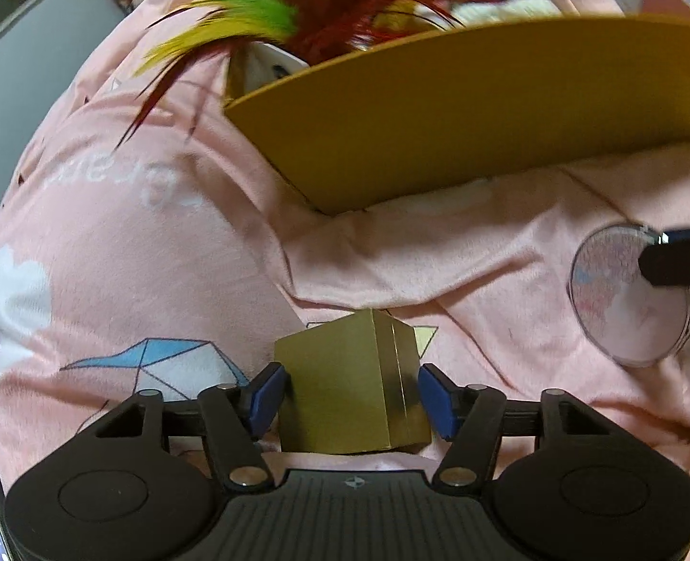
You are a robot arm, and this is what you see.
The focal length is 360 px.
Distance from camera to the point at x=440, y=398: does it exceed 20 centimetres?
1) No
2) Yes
1
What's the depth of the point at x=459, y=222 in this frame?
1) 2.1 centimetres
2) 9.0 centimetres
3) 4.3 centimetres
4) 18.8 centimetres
4
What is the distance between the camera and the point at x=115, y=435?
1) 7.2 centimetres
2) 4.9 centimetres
1
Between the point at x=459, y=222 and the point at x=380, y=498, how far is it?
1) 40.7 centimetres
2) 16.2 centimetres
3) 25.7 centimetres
2
